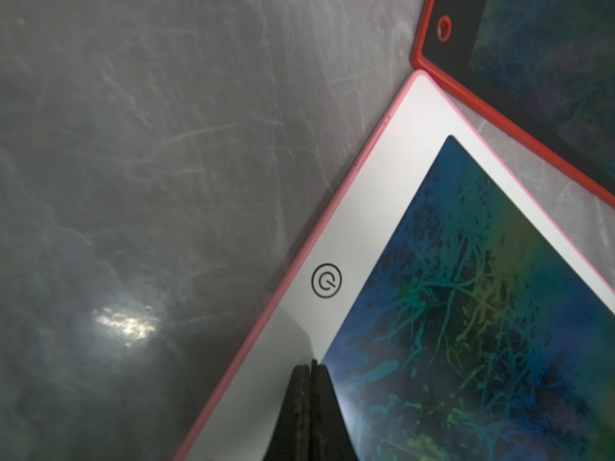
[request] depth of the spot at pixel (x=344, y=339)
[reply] 10.4 centimeters
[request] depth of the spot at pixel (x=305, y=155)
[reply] 10.2 centimeters
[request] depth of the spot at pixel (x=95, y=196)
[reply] 8.4 centimeters
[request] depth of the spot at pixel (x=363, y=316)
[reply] 10.6 centimeters
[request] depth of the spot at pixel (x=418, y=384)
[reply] 11.4 centimeters
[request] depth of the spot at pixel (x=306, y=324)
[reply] 10.0 centimeters
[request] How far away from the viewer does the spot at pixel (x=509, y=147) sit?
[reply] 13.2 centimeters
